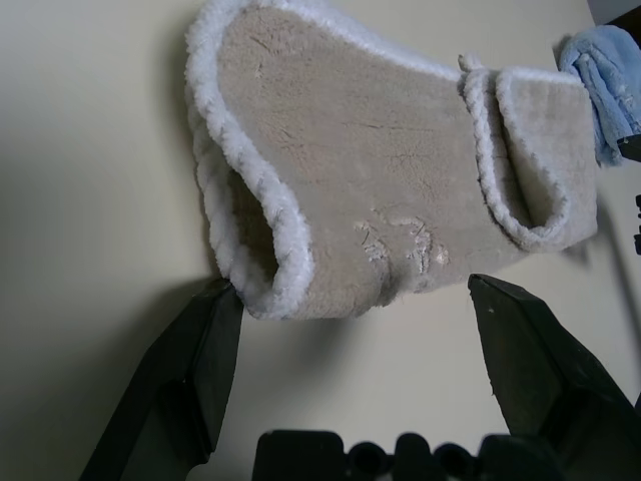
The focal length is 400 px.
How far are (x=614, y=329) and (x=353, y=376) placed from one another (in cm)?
35.8

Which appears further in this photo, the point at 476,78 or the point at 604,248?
the point at 604,248

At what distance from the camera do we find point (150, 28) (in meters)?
0.13

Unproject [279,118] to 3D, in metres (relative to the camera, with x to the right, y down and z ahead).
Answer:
(-0.015, -0.045, 0.139)

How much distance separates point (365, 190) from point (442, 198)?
0.06 m

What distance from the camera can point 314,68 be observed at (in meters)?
0.15

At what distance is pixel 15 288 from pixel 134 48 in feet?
0.26

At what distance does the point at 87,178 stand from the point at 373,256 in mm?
92

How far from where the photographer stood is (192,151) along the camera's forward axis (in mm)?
127

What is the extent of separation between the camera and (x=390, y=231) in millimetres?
156

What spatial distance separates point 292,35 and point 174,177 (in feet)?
0.24

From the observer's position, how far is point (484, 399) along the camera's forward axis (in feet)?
0.69

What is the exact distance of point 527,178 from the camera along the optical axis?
22.9 centimetres

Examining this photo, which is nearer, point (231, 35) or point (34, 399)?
point (34, 399)

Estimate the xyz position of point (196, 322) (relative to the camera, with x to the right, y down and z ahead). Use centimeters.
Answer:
(-2.8, 1.7, 8.8)

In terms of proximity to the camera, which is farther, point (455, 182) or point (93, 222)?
point (455, 182)

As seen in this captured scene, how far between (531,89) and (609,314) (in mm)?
259

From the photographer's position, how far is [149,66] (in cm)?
12.3

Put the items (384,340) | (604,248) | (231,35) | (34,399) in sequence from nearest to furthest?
1. (34,399)
2. (231,35)
3. (384,340)
4. (604,248)

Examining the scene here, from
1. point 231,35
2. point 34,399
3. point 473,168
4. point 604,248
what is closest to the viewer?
point 34,399

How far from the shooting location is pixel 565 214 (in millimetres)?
216

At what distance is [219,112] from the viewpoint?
0.12 meters

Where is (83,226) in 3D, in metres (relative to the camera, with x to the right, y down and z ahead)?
(-0.063, -0.005, 0.103)
